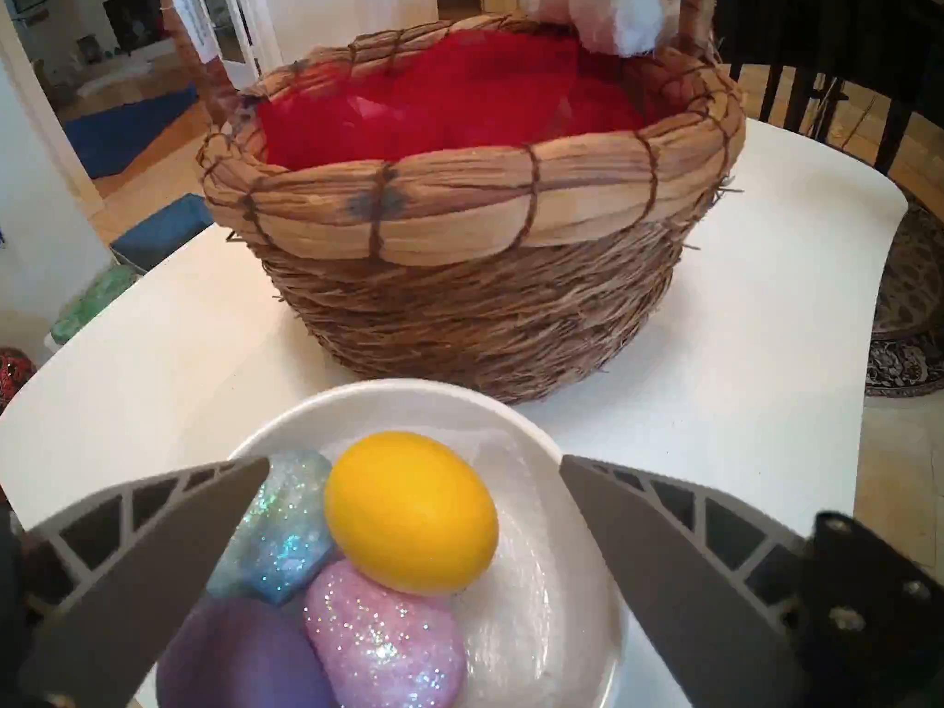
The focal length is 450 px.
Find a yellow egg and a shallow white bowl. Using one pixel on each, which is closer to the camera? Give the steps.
Yellow egg: pixel (410, 512), depth ≈ 10.7 cm
Shallow white bowl: pixel (576, 616), depth ≈ 12.7 cm
Depths: 10.7 < 12.7
Answer: yellow egg
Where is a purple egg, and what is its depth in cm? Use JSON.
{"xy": [244, 694], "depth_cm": 8.8}
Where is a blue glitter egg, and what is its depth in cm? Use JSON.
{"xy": [279, 527], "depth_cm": 12.8}
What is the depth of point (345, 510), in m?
0.113
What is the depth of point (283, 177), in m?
0.132
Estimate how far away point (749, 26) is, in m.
0.866
